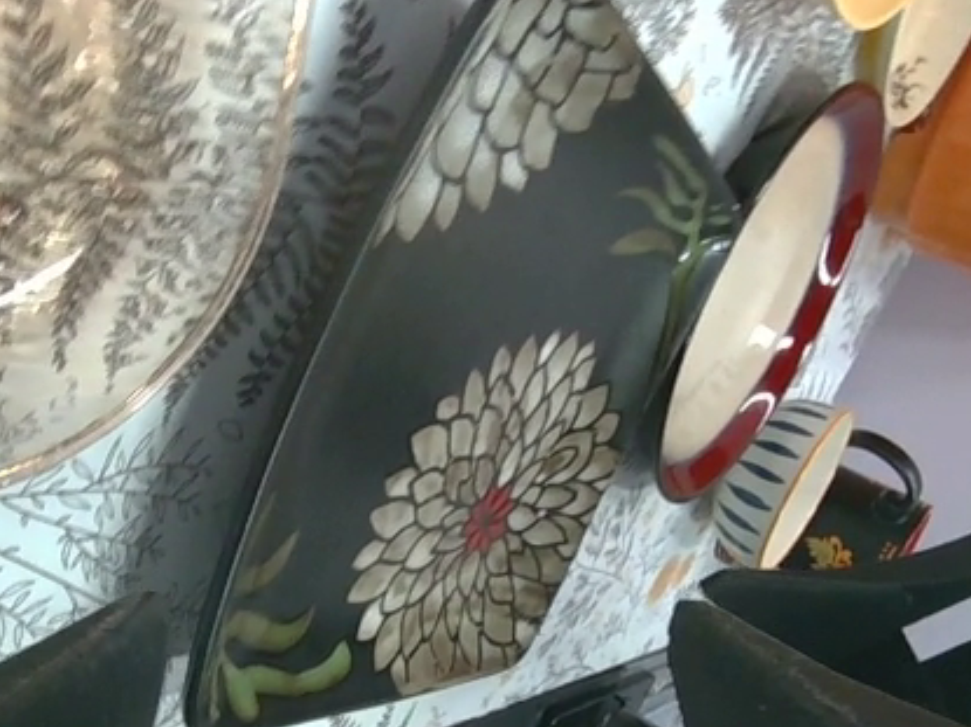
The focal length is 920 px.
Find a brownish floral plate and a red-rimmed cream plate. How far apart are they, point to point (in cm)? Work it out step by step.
Brownish floral plate: pixel (513, 309), depth ≈ 27.0 cm
Red-rimmed cream plate: pixel (761, 319), depth ≈ 49.1 cm
Difference in the image plane ≈ 16.1 cm
Depth difference = 49.1 − 27.0 = 22.1 cm
Total distance = √(difference in the image plane² + depth difference²) = √(16.1² + 22.1²) = 27.3 cm
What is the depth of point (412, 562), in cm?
29.3
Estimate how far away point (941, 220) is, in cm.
53.1
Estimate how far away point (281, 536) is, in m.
0.23
